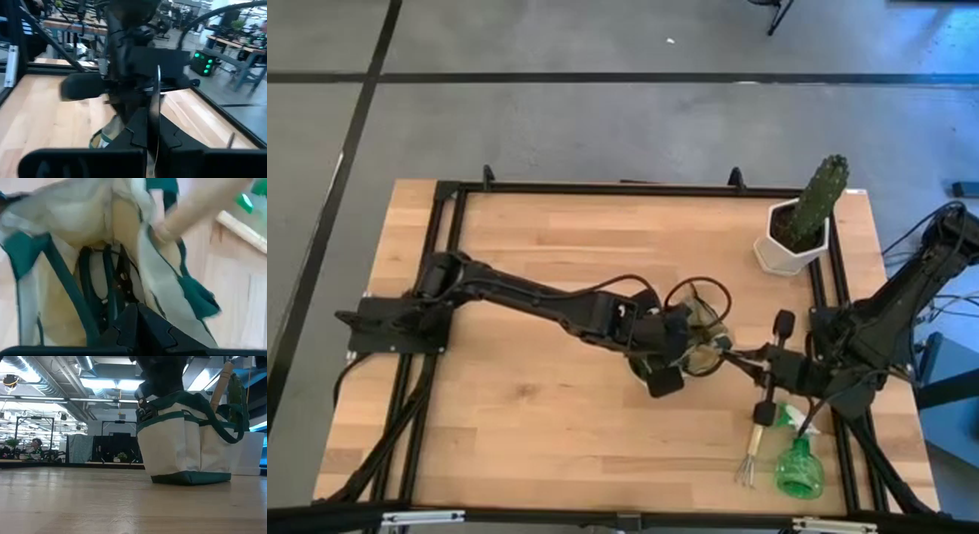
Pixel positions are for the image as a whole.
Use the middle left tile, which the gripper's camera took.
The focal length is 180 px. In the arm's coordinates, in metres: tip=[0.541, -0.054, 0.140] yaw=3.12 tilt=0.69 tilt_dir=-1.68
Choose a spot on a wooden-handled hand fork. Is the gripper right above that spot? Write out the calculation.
Wooden-handled hand fork: at (250, 231)
Spot straight below the gripper: (119, 327)
Error right in the picture ≈ 0.194 m
Error up in the picture ≈ 0.137 m
Picture right, in the arm's axes = (cos(yaw), sin(yaw)) = (cos(3.12), sin(3.12)) = (-1.000, 0.022)
Picture up, in the arm's axes = (-sin(yaw), cos(yaw)) = (-0.022, -1.000)
Move = error right * picture right + error up * picture up = 0.194 * (-1.000, 0.022) + 0.137 * (-0.022, -1.000) = (-0.197, -0.133) m
New position = tip + move = (0.541, -0.054) + (-0.197, -0.133) = (0.344, -0.187) m
Length of the move = sqrt((-0.197)^2 + (-0.133)^2) = 0.238 m
Lined up (within 0.02 m)? 0.238 >= 0.02, so no
